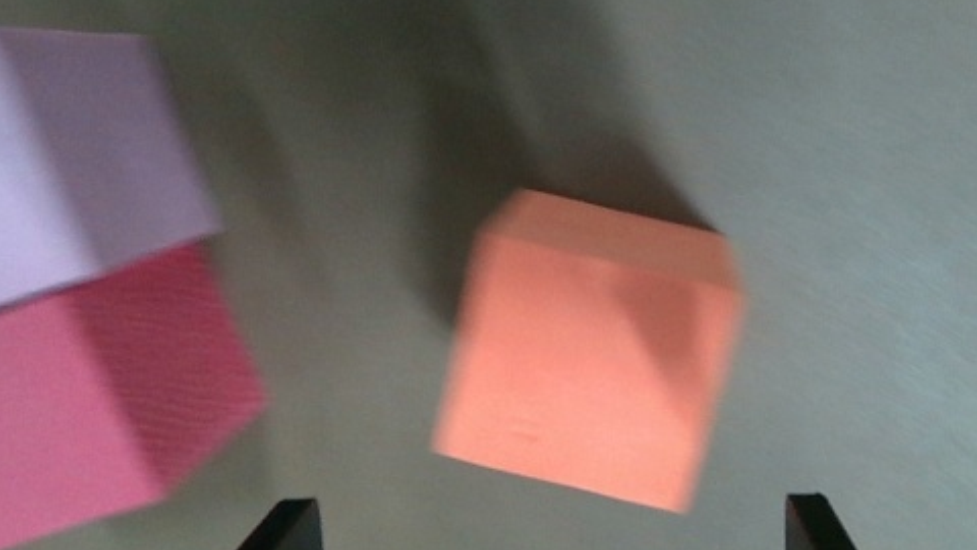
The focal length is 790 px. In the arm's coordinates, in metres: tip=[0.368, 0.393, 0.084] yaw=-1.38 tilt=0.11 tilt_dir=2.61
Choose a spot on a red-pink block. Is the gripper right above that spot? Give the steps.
Red-pink block: pixel (98, 390)
Going straight down, the gripper lands at: (568, 445)
Offset right in the picture ≈ -0.119 m
Offset up in the picture ≈ 0.011 m
Picture right, in the arm's axes = (cos(yaw), sin(yaw)) = (cos(-1.38), sin(-1.38)) = (0.190, -0.982)
Picture up, in the arm's axes = (-sin(yaw), cos(yaw)) = (0.982, 0.190)
Move = offset right × picture right + offset up × picture up = -0.119 × (0.190, -0.982) + 0.011 × (0.982, 0.190) = (-0.012, 0.119) m
New position = tip + move = (0.368, 0.393) + (-0.012, 0.119) = (0.356, 0.512) m
Length of the move = √((-0.012)² + 0.119²) = 0.120 m
Lined up (within 0.02 m)? 0.120 ≥ 0.02, so no
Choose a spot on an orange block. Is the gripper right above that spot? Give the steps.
Orange block: pixel (599, 316)
Going straight down, the gripper lands at: (568, 445)
Offset right in the picture ≈ 0.008 m
Offset up in the picture ≈ 0.033 m
Picture right, in the arm's axes = (cos(yaw), sin(yaw)) = (cos(-1.38), sin(-1.38)) = (0.190, -0.982)
Picture up, in the arm's axes = (-sin(yaw), cos(yaw)) = (0.982, 0.190)
Move = offset right × picture right + offset up × picture up = 0.008 × (0.190, -0.982) + 0.033 × (0.982, 0.190) = (0.034, -0.002) m
New position = tip + move = (0.368, 0.393) + (0.034, -0.002) = (0.402, 0.391) m
Length of the move = √(0.034² + (-0.002)²) = 0.034 m
Lined up (within 0.02 m)? 0.034 ≥ 0.02, so no
